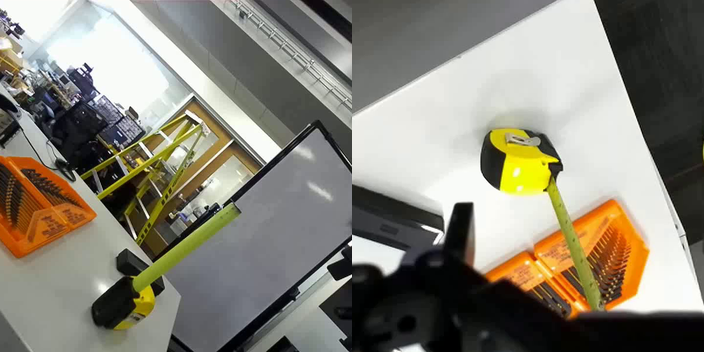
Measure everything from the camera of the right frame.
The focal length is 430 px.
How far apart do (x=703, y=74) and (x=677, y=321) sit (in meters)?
1.777

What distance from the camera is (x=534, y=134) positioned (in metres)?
0.478

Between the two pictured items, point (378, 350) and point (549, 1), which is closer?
point (378, 350)

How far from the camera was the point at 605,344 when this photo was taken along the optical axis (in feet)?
0.259

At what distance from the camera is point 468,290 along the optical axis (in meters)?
0.097

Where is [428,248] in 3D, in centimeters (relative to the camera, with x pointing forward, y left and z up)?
(51.5, 12.0, -8.8)

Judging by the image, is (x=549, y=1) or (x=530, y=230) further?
(x=530, y=230)

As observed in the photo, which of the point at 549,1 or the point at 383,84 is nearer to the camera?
the point at 549,1

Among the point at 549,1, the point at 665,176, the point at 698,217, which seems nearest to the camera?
the point at 549,1

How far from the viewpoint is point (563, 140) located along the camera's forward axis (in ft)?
1.662

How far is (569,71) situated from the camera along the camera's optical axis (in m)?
0.457

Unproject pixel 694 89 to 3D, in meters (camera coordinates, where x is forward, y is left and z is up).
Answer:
(1.727, -0.656, 0.341)

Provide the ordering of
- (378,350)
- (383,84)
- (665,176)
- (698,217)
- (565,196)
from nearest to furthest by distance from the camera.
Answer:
(378,350) < (383,84) < (565,196) < (665,176) < (698,217)

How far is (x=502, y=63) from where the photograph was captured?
1.422 feet

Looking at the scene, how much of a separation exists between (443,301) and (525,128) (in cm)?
39.4

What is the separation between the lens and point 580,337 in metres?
0.079

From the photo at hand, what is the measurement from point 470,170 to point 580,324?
425mm

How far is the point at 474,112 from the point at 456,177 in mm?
87

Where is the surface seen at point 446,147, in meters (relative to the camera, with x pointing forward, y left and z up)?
(0.476, 0.092, 0.032)

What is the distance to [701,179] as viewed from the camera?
2.001 meters

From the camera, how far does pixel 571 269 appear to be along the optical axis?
0.609 metres

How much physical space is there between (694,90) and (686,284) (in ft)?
3.973

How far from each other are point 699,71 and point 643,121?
0.275 m
